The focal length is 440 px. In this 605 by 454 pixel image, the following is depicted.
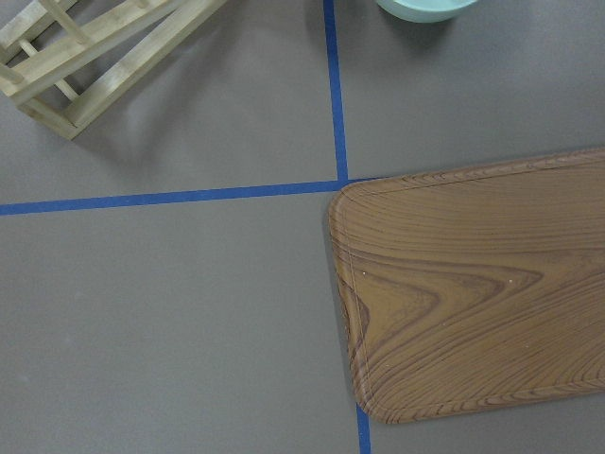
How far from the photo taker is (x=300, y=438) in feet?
1.286

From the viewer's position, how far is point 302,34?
0.426 meters

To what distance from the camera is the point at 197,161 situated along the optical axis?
1.363ft

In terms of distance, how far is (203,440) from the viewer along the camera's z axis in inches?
15.45

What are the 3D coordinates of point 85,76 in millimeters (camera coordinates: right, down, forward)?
(-208, -147, 420)

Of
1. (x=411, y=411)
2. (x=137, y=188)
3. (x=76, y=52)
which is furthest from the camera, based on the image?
(x=137, y=188)

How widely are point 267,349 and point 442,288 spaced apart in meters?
0.166

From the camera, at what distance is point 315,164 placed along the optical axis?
41.5 centimetres

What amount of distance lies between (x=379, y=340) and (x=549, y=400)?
0.536ft

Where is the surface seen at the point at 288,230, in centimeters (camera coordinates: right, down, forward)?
(-1.3, 0.1, 40.9)

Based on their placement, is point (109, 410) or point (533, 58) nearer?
point (109, 410)

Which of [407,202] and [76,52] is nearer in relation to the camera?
[76,52]

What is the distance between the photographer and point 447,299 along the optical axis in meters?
0.392

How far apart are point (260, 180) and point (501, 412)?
0.996 feet

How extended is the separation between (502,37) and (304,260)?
0.288 meters

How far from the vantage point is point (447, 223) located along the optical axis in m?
0.398

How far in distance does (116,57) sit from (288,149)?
0.187 metres

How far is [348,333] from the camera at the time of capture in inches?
15.47

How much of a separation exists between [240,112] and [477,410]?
13.59 inches

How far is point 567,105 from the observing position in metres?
0.417

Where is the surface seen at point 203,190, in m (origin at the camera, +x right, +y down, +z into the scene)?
(-0.093, -0.037, 0.413)

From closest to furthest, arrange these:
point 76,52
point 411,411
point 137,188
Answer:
1. point 76,52
2. point 411,411
3. point 137,188

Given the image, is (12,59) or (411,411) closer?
(411,411)
